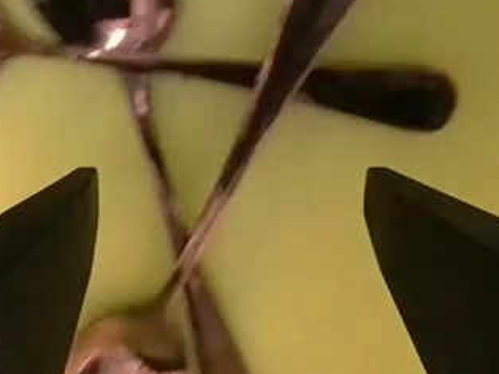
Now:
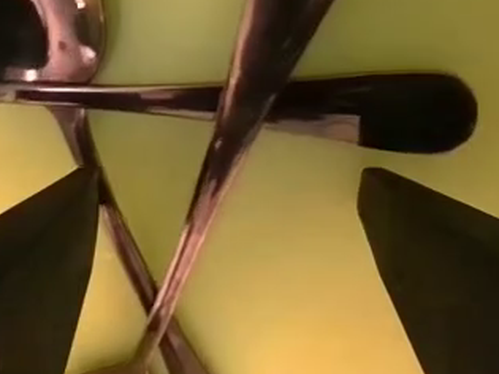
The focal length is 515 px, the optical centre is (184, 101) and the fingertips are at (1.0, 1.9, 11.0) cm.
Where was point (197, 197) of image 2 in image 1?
[229, 162]
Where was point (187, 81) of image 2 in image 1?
[234, 56]
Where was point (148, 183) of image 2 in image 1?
[192, 138]
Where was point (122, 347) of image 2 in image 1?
[148, 291]
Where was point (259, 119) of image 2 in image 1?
[283, 101]
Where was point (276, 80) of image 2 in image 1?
[299, 69]
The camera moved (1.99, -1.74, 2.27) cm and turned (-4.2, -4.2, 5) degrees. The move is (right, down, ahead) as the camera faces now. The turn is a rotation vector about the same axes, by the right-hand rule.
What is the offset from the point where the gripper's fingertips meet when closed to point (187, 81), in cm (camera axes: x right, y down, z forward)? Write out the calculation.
Match in image 1: (234, 56)
Lens distortion: small
With the camera's turn undone = (234, 56) rotated by (4.2, 4.2, -5) degrees = (267, 11)
Disparity in x = 267 - 187 = 80 px
Pixels from centre = 267 - 184 = 83 px
Depth = (focal length * move right - pixels from centre * move ahead) / disparity = (515 * 1.99 - 83 * 2.27) / 80 = (1024.85 - 188.41) / 80 = 836.44 / 80 = 10.5 cm
Right of the camera = (x - centre x) * depth / focal length = (187 - 184) * 10.5 / 515 = 0.1 cm
Down from the camera = (y - centre y) * depth / focal length = (81 - 101) * 10.5 / 515 = -0.4 cm
Offset = (right, down, depth) - fingertips = (0.1, -0.4, 10.5) - (1.0, 1.9, 11.0) = (-0.9, -2.3, -0.5) cm
Between the fingers? no
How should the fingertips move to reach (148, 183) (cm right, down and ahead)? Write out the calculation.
Match in image 1: (192, 138)
Lens distortion: small
With the camera's turn undone = (192, 138) rotated by (4.2, 4.2, -5) degrees = (231, 98)
Disparity in y = 98 - 183 = -85 px
Pixels from centre = 98 - 101 = -3 px
Depth = (focal length * move down - pixels from centre * move ahead) / disparity = (515 * (-1.74) - (-3) * 2.27) / (-85) = (-896.1 - (-6.81)) / (-85) = -889.29 / (-85) = 10.5 cm
Right of the camera = (x - centre x) * depth / focal length = (148 - 184) * 10.5 / 515 = -0.7 cm
Down from the camera = (y - centre y) * depth / focal length = (183 - 101) * 10.5 / 515 = 1.7 cm
Offset = (right, down, depth) - fingertips = (-0.7, 1.7, 10.5) - (1.0, 1.9, 11.0) = (-1.7, -0.2, -0.5) cm
Between the fingers? yes
